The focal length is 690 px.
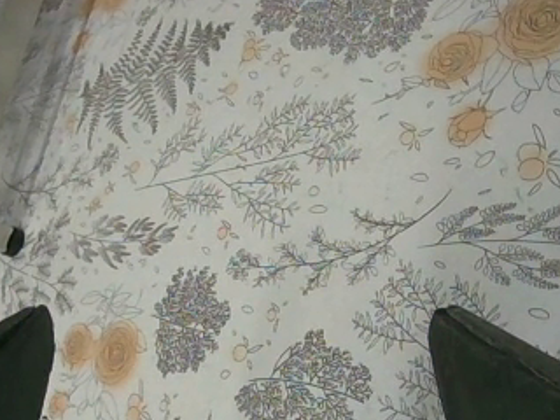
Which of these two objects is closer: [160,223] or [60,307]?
[160,223]

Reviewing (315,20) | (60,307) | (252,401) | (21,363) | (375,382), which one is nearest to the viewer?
(21,363)

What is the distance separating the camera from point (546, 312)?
0.264 meters

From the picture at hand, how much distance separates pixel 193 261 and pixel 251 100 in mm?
102

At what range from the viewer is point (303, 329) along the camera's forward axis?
12.93 inches

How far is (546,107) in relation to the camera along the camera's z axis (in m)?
0.295

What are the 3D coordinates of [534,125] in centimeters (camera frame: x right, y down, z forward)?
(10.7, -3.6, 29.6)

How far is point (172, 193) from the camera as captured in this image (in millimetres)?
426

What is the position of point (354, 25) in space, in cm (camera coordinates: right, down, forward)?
(4.0, -10.1, 38.2)

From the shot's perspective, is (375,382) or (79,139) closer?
(375,382)

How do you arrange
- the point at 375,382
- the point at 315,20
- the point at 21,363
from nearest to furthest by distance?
1. the point at 21,363
2. the point at 375,382
3. the point at 315,20

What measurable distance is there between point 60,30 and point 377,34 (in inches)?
13.68

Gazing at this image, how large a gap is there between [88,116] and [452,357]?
17.29 inches

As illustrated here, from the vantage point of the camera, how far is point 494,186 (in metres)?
0.297

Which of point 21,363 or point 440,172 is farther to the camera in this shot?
point 440,172

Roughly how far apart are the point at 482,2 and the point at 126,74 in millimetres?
273

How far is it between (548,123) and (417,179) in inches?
2.40

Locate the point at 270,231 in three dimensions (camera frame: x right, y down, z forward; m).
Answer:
(-0.006, 0.012, 0.365)

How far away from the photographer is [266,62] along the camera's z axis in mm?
416

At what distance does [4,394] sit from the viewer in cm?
11.6

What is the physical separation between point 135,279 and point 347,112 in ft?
0.541

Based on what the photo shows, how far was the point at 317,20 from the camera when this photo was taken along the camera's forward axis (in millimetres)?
402

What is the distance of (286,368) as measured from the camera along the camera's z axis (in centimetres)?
32.7
